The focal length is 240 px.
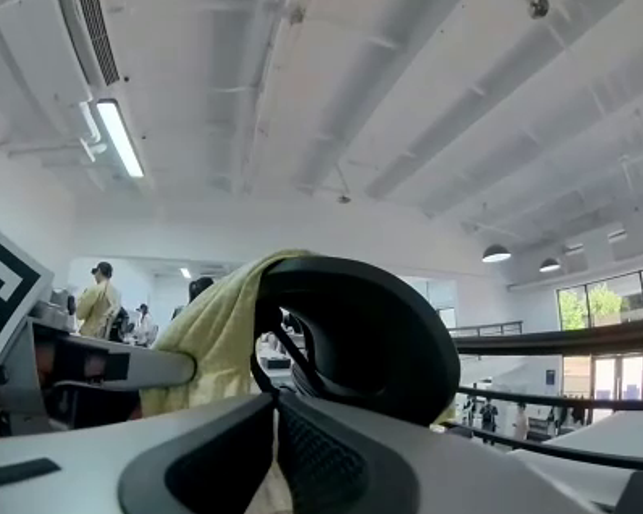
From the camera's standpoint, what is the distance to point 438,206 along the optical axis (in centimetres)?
471.1

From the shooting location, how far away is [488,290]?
534.1cm

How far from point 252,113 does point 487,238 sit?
5669 mm

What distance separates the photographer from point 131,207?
10.655 feet

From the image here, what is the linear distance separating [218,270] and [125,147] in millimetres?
2429

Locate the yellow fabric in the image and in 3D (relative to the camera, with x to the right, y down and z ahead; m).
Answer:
(204,328), at (-0.089, 0.055, 0.167)

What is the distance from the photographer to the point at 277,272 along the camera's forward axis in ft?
0.557

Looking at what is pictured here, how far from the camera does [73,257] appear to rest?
2786 millimetres

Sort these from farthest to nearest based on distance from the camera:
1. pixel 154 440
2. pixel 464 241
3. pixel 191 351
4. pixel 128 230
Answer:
1. pixel 464 241
2. pixel 128 230
3. pixel 191 351
4. pixel 154 440

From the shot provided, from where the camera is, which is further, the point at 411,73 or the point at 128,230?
the point at 128,230

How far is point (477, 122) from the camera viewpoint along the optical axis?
277.4cm

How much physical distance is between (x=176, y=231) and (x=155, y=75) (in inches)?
92.23

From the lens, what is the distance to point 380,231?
4689 millimetres

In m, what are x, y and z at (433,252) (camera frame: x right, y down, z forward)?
(2.356, -0.104, 5.011)

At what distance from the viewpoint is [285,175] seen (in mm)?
3788

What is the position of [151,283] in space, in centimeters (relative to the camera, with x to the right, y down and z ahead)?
(-315.6, 46.1, 383.8)

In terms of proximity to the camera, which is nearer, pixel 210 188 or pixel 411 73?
pixel 411 73

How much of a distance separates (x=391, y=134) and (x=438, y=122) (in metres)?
0.633
